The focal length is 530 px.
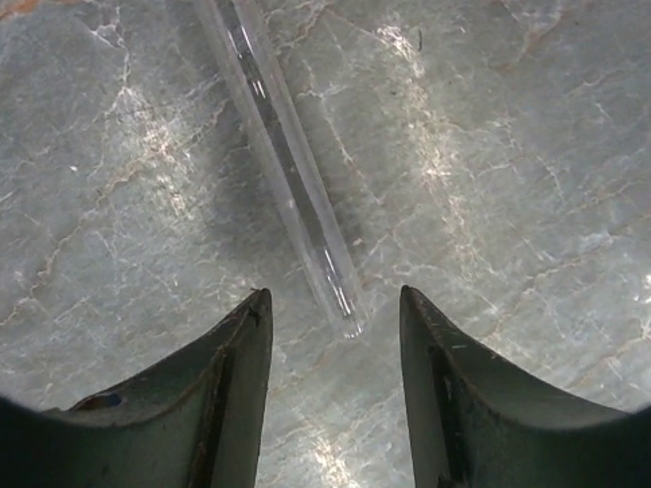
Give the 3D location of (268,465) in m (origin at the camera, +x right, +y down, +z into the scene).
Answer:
(-0.022, 0.085, 0.204)

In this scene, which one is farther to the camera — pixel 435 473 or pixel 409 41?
pixel 409 41

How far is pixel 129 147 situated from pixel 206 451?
0.10 m

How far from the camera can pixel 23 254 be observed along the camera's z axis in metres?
0.16

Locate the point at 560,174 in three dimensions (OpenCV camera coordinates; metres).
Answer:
(0.077, -0.023, 0.169)

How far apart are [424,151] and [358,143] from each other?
0.82 inches

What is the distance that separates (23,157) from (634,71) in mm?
184

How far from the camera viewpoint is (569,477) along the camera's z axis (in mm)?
46

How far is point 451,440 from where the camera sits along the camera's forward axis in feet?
0.26

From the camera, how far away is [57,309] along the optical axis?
6.68 inches

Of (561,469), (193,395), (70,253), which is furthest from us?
(70,253)

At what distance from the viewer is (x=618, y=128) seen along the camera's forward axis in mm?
165

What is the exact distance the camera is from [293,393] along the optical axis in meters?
0.19

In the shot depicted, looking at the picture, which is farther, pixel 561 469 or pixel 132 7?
pixel 132 7

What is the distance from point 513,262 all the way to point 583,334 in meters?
0.04

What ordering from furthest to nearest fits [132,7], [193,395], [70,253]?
[70,253]
[132,7]
[193,395]

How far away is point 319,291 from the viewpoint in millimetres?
177

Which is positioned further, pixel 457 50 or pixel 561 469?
pixel 457 50

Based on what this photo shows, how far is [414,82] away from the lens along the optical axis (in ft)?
0.50

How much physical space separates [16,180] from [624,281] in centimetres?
20.4

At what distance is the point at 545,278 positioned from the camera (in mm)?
184

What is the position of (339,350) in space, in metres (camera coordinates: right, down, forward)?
(0.005, 0.037, 0.187)

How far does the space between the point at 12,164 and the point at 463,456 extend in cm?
14.3
